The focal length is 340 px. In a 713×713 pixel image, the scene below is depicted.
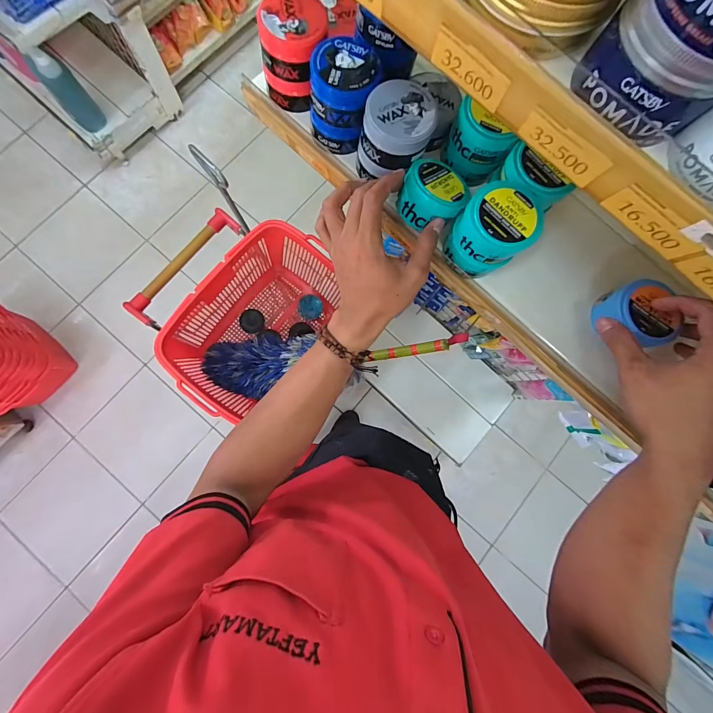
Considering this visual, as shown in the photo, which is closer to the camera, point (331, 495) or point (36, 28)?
point (331, 495)

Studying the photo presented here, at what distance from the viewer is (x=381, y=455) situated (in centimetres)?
52.3

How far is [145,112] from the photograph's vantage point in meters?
1.50

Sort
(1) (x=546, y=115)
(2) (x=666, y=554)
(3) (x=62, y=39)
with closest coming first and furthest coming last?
(1) (x=546, y=115), (2) (x=666, y=554), (3) (x=62, y=39)

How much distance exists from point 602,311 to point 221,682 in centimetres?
44.9

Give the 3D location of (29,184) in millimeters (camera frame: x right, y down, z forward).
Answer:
(-1584, -835, 1516)

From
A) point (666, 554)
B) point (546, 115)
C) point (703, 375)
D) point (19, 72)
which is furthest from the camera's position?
point (19, 72)

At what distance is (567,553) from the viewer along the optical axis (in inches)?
16.00

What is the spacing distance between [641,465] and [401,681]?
27.8 centimetres

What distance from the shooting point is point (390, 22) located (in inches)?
7.99

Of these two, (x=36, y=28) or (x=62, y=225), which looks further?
(x=62, y=225)

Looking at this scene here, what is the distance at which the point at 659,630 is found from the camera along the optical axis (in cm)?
35.1

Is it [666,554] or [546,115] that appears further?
[666,554]

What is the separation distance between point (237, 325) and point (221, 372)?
0.20 metres

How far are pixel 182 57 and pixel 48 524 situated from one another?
226.1cm

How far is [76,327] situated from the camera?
1496 millimetres

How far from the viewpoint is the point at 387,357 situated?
0.62m

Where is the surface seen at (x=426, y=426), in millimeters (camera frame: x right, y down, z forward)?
(281, 280, 1448)

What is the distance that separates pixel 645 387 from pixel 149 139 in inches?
84.19

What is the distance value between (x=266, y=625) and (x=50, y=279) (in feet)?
6.44

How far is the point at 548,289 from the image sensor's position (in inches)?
15.30

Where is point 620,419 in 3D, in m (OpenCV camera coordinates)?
(0.267, 0.062, 0.371)

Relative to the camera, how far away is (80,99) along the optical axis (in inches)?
51.23
